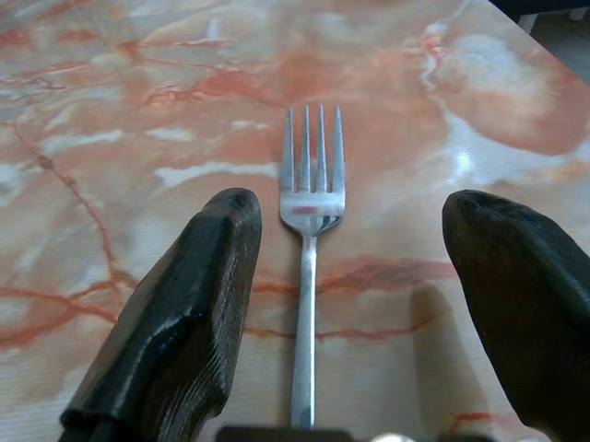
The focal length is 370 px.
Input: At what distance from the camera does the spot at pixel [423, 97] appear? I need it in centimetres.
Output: about 17.4 centimetres
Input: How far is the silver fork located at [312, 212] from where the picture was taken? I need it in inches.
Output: about 5.1 inches
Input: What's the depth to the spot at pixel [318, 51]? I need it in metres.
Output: about 0.211 metres
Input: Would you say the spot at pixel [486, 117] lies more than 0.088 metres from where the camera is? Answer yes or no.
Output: yes
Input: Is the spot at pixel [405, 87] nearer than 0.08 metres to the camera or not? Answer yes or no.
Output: no
